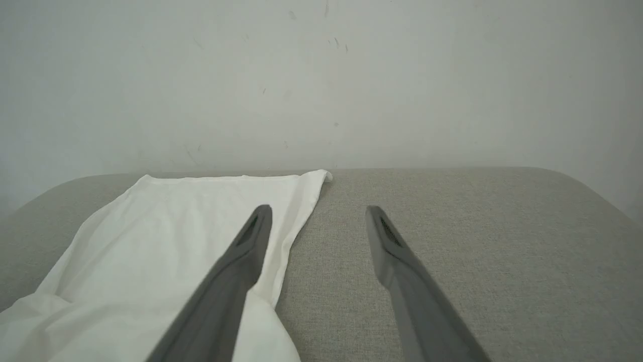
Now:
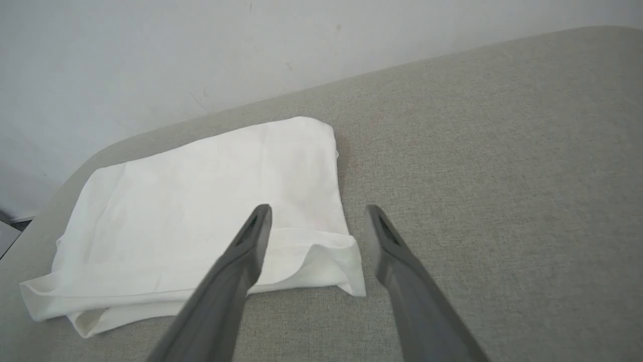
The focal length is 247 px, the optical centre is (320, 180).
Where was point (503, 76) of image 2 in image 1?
[470, 203]
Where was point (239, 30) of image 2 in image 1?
[248, 106]
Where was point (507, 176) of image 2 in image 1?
[472, 306]
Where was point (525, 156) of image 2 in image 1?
[487, 288]
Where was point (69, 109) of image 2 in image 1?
[49, 131]
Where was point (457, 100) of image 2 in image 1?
[433, 220]
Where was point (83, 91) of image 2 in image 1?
[73, 119]
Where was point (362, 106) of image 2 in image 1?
[351, 206]
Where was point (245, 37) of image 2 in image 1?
[252, 112]
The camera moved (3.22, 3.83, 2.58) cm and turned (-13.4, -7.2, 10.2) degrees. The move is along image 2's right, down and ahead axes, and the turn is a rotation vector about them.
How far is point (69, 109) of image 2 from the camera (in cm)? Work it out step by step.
In image 1: (49, 131)
Lens distortion: too large to triangulate
Depth ≈ 68.9 cm
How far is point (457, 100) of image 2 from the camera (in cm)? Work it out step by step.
In image 1: (433, 220)
Lens distortion: small
With the camera's turn undone = (433, 220) rotated by (13.4, 7.2, -10.2) degrees = (473, 138)
Disparity in y = 138 − 100 = 38 px
Pixels from centre = 138 − 180 = -42 px
Depth = (focal length × move down − pixels from centre × move ahead) / disparity = (247 × 3.83 − (-42) × 2.58) / 38 = (946.01 − (-108.36)) / 38 = 1054.37 / 38 = 27.7 cm
